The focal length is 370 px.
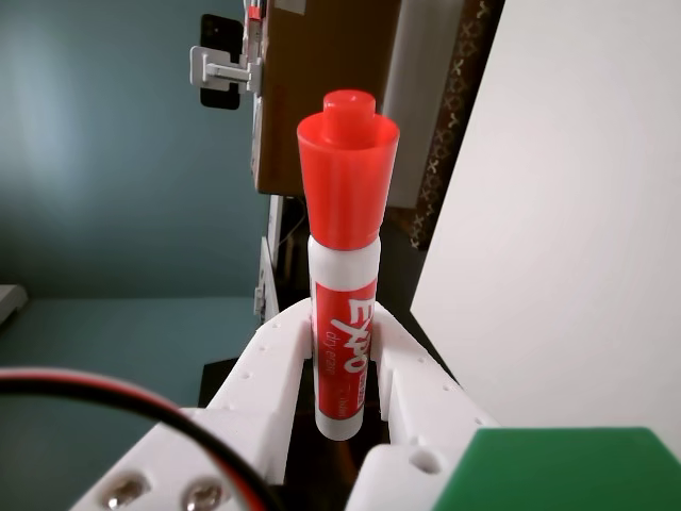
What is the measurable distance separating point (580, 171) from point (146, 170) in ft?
9.257

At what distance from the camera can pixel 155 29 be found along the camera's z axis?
2219mm

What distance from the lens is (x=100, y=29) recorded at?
2140mm

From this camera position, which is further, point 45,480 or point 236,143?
point 236,143

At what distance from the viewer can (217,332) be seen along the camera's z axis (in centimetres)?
290.5

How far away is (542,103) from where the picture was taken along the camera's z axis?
0.978 ft

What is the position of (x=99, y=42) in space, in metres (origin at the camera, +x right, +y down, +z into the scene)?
(-1.414, -1.292, 2.166)

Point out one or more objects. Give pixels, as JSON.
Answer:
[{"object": "red marker", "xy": [345, 283]}]

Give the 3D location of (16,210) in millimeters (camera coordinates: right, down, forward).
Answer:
(-2171, -338, 2469)

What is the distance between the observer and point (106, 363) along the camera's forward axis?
2.505 m

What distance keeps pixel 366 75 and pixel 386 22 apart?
0.086m

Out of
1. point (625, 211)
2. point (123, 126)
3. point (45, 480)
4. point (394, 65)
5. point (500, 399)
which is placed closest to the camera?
point (625, 211)

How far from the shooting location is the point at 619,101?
0.779ft

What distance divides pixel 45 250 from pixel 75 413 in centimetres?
118.3

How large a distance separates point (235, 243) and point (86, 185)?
1077 mm

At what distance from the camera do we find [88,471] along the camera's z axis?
2.045 metres

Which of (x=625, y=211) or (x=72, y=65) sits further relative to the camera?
(x=72, y=65)

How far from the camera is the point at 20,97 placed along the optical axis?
2179 millimetres
